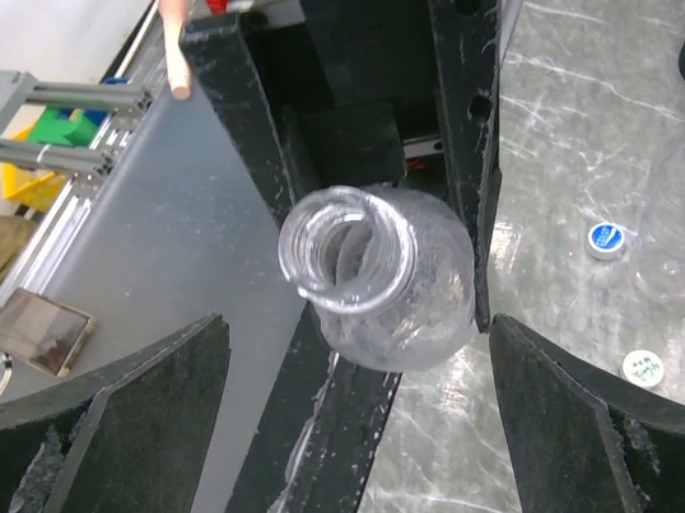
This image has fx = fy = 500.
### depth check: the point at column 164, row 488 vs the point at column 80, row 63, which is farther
The point at column 80, row 63

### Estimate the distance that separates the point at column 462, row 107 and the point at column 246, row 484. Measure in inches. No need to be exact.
16 in

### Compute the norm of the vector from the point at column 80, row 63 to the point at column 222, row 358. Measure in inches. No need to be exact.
93 in

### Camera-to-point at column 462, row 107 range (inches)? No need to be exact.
6 in

